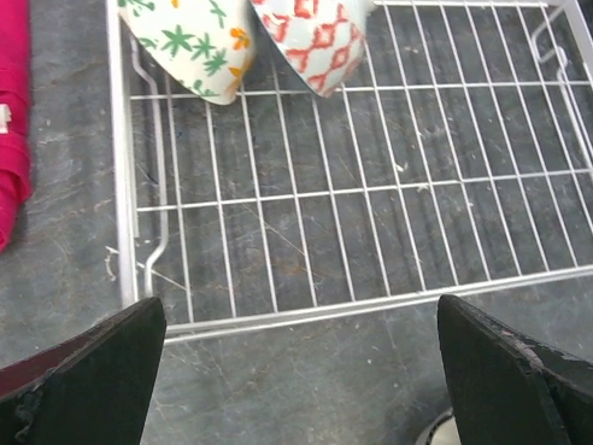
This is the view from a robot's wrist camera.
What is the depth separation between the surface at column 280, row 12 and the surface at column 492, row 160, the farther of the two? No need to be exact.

about 145 millimetres

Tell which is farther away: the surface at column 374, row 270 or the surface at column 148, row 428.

the surface at column 374, row 270

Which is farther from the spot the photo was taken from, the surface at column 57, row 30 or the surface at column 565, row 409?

the surface at column 57, row 30

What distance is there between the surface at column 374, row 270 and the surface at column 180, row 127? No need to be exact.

about 190 millimetres

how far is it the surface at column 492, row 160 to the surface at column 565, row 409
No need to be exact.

about 387 millimetres

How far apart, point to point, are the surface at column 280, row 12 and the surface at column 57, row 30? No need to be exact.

about 213 millimetres

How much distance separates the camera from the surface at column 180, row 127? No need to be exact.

about 378 millimetres

